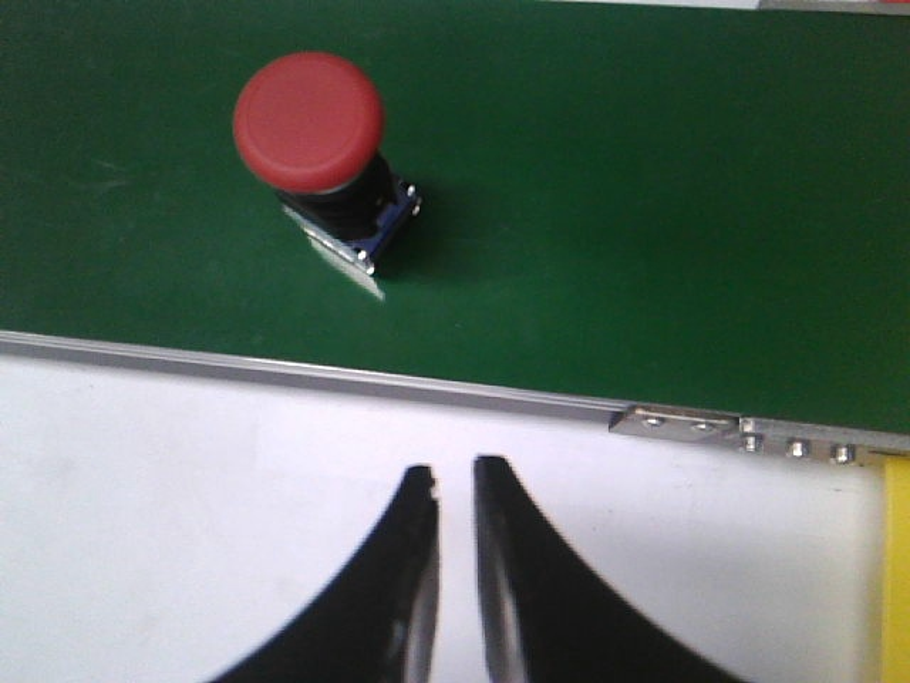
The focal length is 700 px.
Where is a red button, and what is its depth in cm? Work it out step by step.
Location: (307, 114)
Endpoints: (233, 122), (383, 122)
Size in pixels = 383 - 233 = 150 px
Physical size ≈ 3.7 cm
Distance from the camera = focal length · physical size / size in pixels = 700 · 3.7 / 150 = 17.3 cm
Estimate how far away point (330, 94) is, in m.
0.172
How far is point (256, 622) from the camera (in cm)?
28.7
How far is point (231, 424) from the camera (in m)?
0.309
